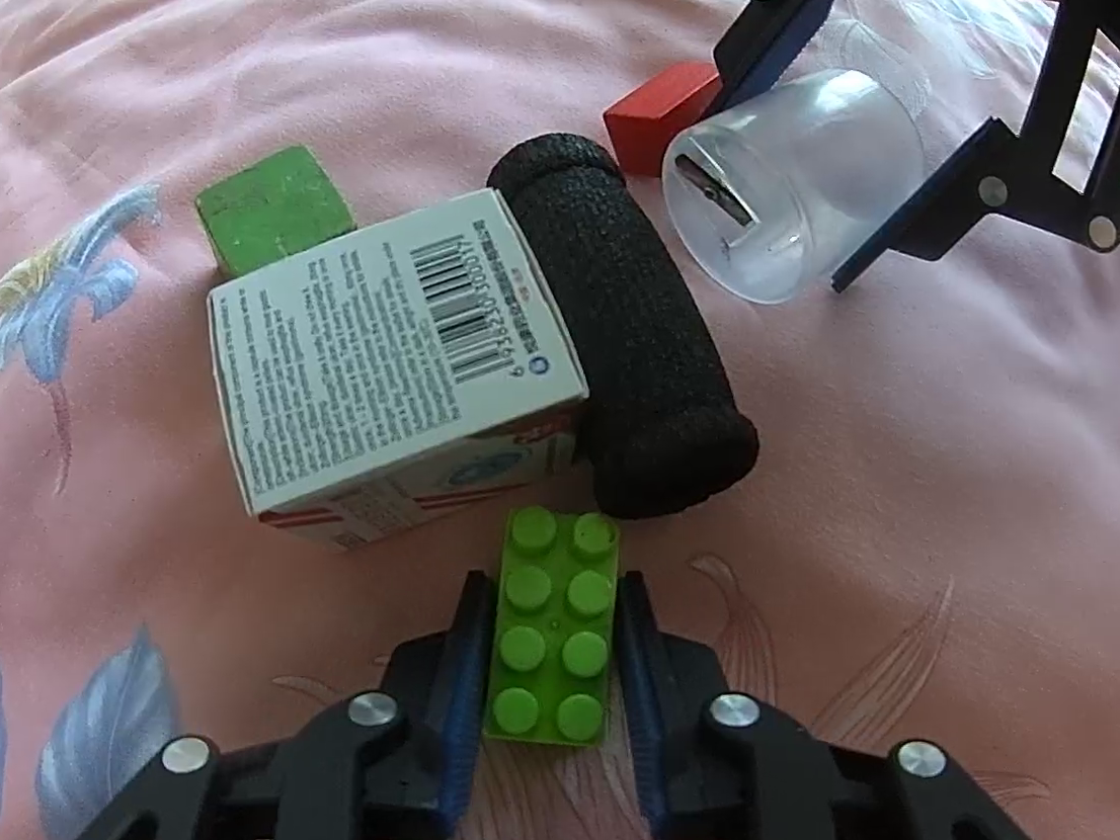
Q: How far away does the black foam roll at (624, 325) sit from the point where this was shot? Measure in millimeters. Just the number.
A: 106
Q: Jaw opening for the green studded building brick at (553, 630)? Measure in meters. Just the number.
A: 0.019
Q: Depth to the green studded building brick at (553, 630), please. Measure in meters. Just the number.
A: 0.101
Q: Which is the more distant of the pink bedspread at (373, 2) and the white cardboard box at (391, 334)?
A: pink bedspread
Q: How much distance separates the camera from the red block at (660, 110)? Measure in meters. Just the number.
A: 0.147
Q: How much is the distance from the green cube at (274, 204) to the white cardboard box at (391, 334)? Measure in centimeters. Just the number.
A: 5.6
